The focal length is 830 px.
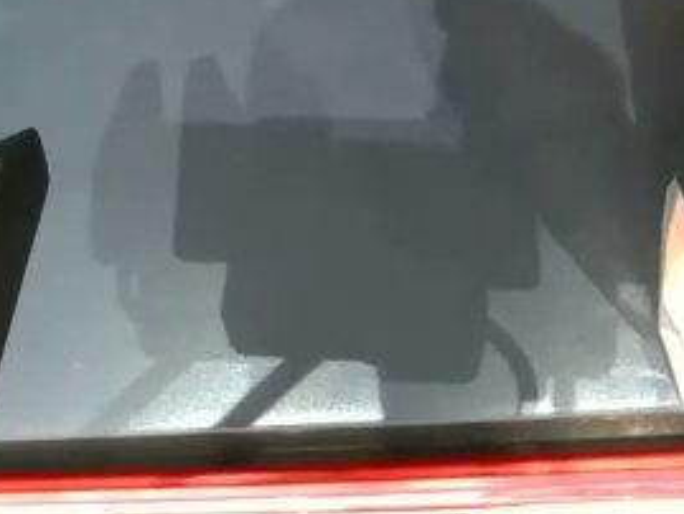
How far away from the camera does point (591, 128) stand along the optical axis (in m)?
0.19

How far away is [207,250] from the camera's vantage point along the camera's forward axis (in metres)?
0.19

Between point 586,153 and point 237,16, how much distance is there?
8.6 centimetres

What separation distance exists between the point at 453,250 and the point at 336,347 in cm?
3.4

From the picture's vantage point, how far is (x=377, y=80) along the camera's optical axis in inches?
7.61

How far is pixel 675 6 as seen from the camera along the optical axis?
190 mm

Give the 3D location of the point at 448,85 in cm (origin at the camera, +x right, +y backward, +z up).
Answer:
(2.4, -19.3, 4.0)

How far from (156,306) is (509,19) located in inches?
4.13

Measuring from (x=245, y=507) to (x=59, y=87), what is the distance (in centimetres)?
10.6

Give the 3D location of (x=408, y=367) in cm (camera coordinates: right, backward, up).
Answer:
(1.5, -19.1, -2.4)

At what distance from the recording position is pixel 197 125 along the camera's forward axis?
0.19 m

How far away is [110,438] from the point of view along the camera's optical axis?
7.57 inches

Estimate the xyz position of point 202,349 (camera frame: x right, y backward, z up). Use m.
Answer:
(-0.032, -0.193, -0.021)

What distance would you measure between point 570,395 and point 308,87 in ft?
0.30

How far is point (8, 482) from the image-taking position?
19.4cm

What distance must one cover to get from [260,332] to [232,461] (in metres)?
0.03

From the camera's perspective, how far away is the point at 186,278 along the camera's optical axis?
19.3 centimetres

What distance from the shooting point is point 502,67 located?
0.19m
